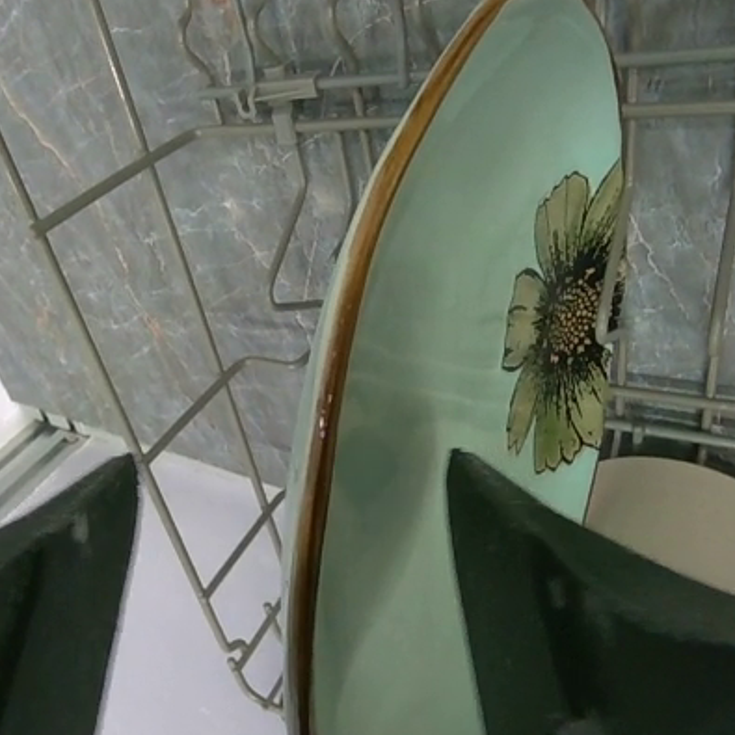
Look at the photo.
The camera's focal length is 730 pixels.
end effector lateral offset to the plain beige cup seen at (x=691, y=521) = Right by 13.2cm.
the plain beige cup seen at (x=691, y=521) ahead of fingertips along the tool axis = 3.5cm.
